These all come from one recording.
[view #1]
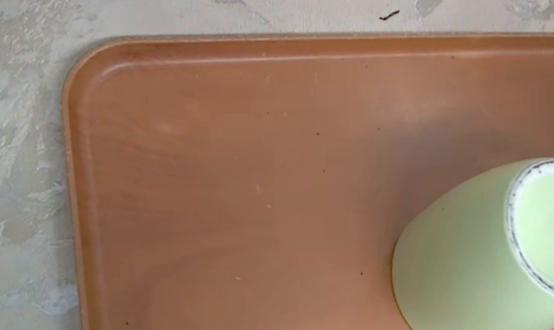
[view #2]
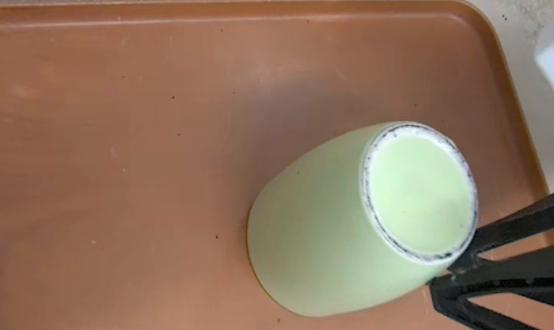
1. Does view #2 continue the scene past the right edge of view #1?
yes
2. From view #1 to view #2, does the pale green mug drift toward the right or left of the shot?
left
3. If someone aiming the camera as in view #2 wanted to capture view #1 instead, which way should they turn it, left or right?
left
